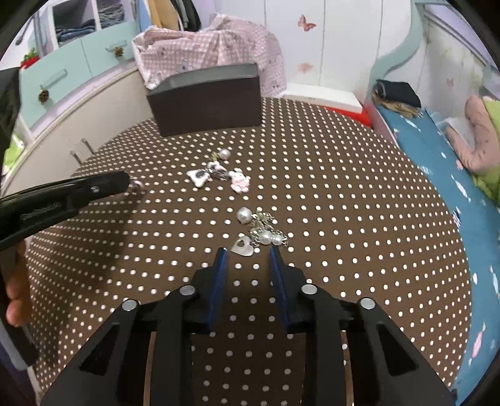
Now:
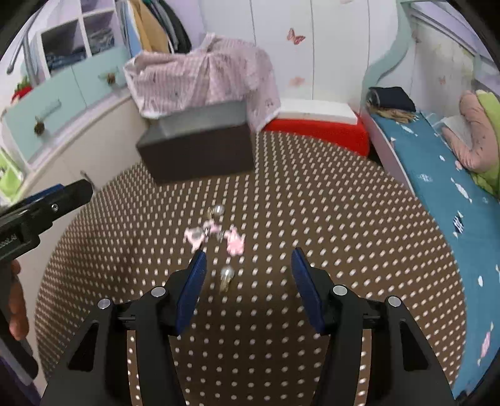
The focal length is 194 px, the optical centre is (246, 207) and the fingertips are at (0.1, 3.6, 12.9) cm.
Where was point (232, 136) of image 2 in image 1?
[242, 88]
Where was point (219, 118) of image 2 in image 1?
[229, 73]
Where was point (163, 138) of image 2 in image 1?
[172, 88]
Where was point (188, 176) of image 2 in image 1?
[194, 127]
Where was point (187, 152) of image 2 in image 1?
[197, 102]
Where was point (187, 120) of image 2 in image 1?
[195, 75]
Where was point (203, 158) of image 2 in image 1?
[212, 108]
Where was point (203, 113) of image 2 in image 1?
[212, 70]
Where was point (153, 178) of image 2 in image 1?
[158, 131]
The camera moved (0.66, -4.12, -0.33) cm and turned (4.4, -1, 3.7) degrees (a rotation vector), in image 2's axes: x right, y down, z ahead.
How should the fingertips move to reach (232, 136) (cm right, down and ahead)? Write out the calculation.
Same point in image 1: (242, 88)
Lens distortion: too large to triangulate
Estimated depth ~ 20.3 cm
Right of the camera ~ -1.5 cm
Down from the camera ~ -7.8 cm
Offset = (right, down, depth) - fingertips = (-1.5, -7.8, 20.3) - (0.1, 3.6, 12.9) = (-1.6, -11.4, 7.4) cm
Between the fingers? no
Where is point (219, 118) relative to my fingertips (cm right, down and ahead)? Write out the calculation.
Same point in image 1: (229, 73)
Lens distortion: too large to triangulate
Estimated depth ~ 21.0 cm
Right of the camera ~ -3.2 cm
Down from the camera ~ -10.6 cm
Offset = (right, down, depth) - fingertips = (-3.2, -10.6, 21.0) - (0.1, 3.6, 12.9) = (-3.3, -14.2, 8.1) cm
Between the fingers? no
